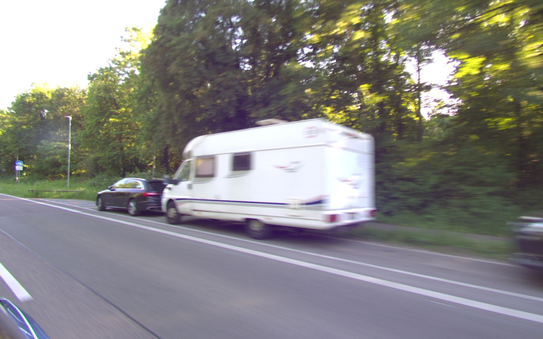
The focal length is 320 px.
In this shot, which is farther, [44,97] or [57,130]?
[44,97]

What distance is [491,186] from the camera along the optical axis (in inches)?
399

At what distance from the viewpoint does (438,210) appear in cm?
1108

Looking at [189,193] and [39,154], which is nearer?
[189,193]

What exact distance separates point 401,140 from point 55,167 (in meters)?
50.9

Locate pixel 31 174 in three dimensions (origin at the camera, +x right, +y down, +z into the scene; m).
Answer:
(-43.62, 0.91, 58.45)

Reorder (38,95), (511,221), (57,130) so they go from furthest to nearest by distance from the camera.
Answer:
1. (38,95)
2. (57,130)
3. (511,221)

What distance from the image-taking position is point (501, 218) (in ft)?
30.7

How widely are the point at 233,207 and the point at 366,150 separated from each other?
11.8 ft

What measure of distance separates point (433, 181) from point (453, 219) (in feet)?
4.84

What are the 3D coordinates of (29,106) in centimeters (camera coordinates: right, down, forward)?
(-3733, -948, 4958)

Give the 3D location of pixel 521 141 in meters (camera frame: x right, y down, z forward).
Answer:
(11.68, -1.29, 14.46)

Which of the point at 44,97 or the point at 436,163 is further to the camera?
the point at 44,97

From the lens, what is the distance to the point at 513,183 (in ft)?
34.3

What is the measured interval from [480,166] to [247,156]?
8189mm

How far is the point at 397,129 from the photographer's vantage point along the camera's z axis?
14.2m

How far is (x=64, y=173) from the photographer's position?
4759cm

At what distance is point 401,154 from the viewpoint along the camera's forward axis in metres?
11.8

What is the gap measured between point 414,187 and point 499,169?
2.64m

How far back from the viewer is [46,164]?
4633 centimetres

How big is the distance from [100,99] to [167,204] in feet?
91.2

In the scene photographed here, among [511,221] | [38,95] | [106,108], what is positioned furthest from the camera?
[38,95]

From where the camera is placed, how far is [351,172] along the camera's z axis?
7.10m
